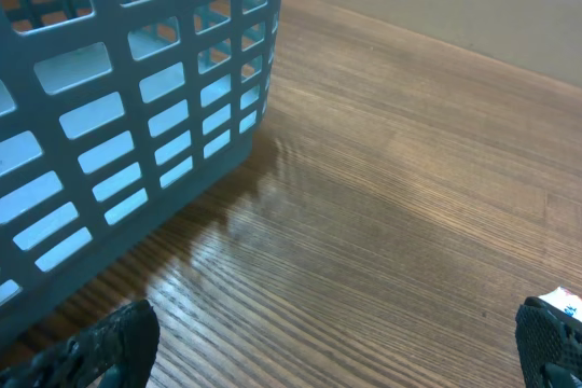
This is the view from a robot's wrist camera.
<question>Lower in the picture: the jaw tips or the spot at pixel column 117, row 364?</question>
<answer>the spot at pixel column 117, row 364</answer>
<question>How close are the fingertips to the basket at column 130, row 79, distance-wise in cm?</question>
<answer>13.7</answer>
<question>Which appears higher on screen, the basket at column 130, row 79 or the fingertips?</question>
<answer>the basket at column 130, row 79</answer>
